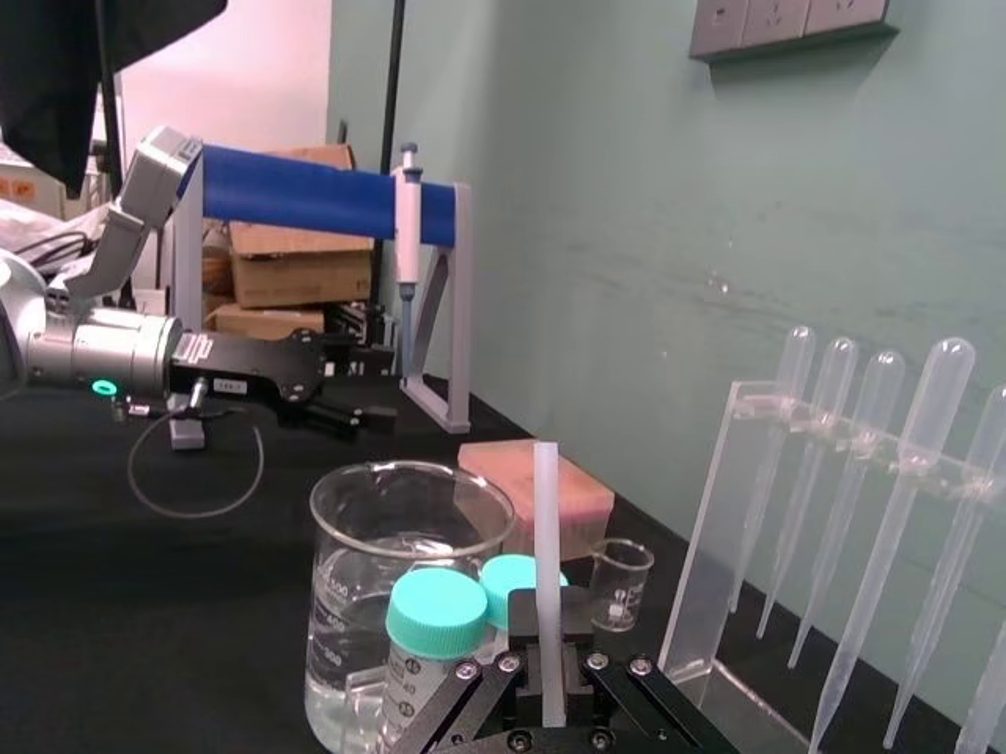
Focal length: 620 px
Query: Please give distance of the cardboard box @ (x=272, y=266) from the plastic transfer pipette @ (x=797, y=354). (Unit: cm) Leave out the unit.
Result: 183.8
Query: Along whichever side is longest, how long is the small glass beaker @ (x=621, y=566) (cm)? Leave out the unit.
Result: 5.9
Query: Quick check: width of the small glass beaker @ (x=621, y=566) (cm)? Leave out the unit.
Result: 3.5
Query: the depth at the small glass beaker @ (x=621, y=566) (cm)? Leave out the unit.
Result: 39.9
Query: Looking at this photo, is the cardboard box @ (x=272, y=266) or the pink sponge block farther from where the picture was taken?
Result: cardboard box
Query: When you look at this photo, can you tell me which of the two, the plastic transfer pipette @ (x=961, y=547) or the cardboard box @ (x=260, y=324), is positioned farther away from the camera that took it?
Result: cardboard box
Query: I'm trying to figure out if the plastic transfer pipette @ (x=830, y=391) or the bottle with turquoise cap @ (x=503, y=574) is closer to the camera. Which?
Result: bottle with turquoise cap
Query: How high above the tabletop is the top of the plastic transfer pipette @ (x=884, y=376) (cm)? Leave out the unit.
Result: 21.8
